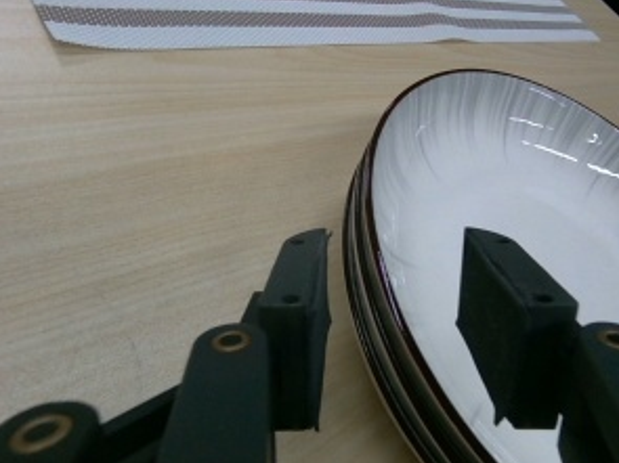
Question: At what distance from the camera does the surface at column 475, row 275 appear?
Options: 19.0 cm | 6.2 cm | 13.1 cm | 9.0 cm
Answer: 9.0 cm

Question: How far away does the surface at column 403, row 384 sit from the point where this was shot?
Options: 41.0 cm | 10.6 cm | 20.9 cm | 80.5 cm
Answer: 10.6 cm

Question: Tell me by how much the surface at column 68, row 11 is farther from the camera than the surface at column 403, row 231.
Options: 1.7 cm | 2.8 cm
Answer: 2.8 cm

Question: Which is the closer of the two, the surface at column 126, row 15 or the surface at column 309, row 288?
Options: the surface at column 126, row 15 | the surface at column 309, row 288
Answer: the surface at column 309, row 288

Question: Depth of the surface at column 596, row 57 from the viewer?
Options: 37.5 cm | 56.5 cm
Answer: 37.5 cm

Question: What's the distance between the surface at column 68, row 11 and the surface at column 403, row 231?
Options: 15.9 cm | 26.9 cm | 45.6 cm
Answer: 15.9 cm

